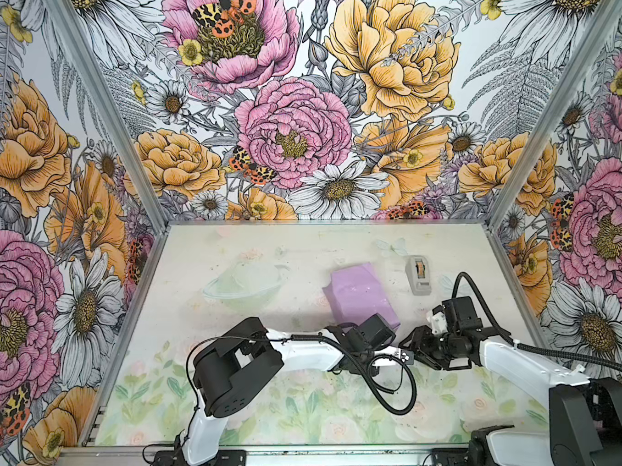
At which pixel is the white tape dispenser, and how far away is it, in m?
(416, 268), 1.061 m
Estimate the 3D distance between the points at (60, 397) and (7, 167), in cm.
50.0
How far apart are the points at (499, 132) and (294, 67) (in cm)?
63.0
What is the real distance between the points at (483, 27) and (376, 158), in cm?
41.5
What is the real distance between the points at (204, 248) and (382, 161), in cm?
65.3
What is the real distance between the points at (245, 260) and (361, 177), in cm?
46.9
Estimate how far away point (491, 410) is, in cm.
83.7
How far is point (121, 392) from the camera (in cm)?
86.2
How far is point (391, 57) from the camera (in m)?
0.877
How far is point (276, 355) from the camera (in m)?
0.503
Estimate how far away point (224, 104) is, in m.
0.961
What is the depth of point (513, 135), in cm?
104.0
